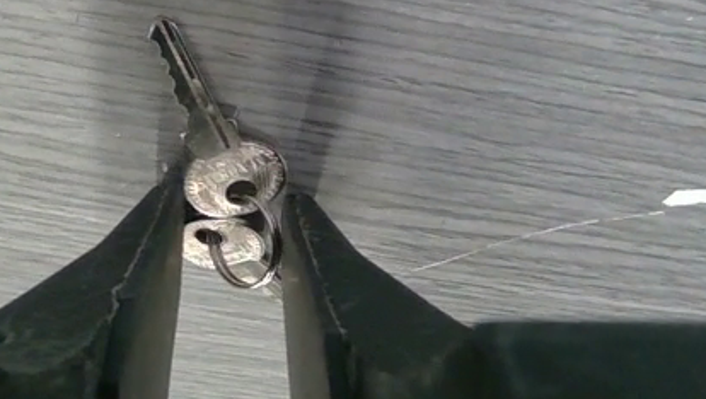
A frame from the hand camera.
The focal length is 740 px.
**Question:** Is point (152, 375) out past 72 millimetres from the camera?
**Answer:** yes

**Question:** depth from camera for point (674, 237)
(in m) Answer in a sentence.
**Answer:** Point (674, 237) has a depth from the camera of 0.165 metres.

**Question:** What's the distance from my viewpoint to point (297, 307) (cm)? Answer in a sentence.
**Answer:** The depth of point (297, 307) is 11.6 centimetres.

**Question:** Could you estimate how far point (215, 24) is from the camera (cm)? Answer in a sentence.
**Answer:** Relative to the camera, point (215, 24) sits at a depth of 12.0 centimetres.

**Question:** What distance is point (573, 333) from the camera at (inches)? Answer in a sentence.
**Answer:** Point (573, 333) is at a depth of 1.5 inches.

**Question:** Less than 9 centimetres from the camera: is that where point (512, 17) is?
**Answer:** no

